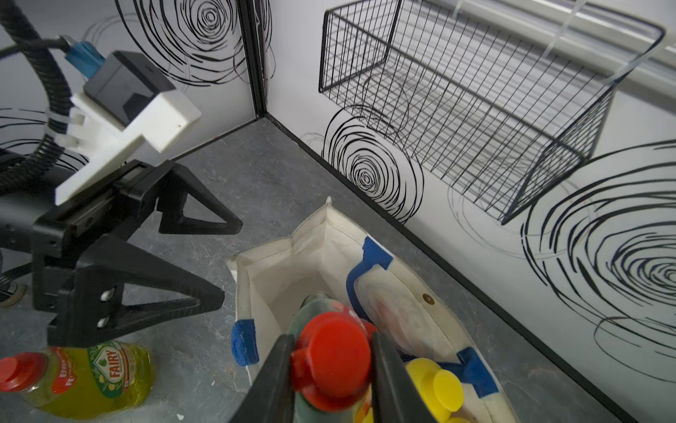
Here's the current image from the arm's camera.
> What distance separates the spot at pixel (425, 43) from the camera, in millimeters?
343 millimeters
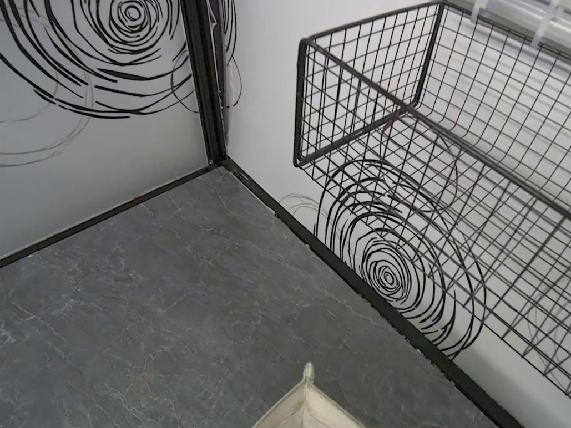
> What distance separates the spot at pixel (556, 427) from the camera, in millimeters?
403 millimeters
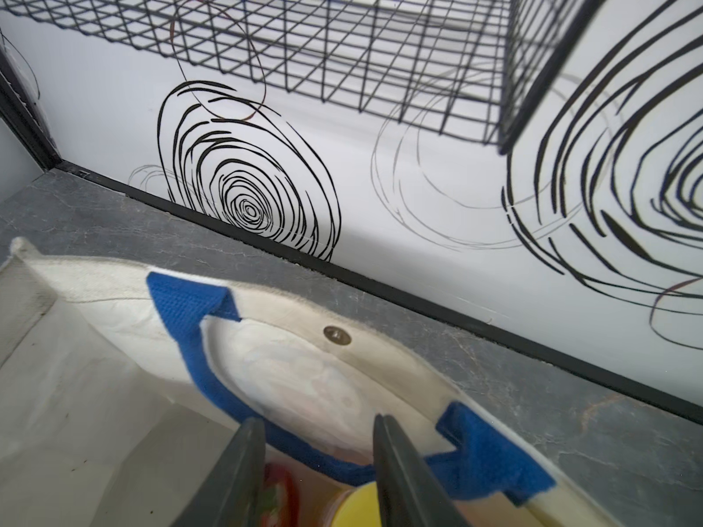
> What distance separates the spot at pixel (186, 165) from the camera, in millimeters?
436 millimeters
